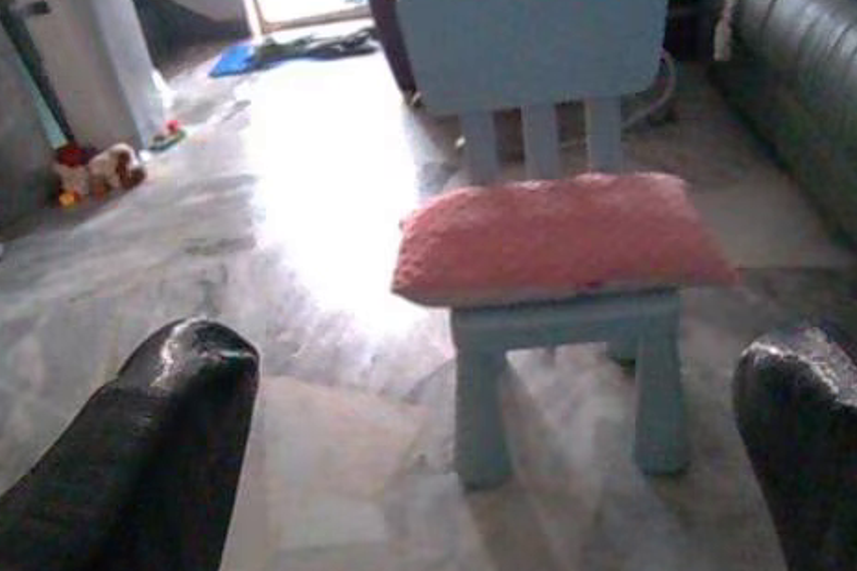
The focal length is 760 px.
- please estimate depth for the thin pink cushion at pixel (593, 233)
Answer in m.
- around 0.942 meters
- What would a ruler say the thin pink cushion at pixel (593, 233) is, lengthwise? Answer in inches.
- around 15.1 inches
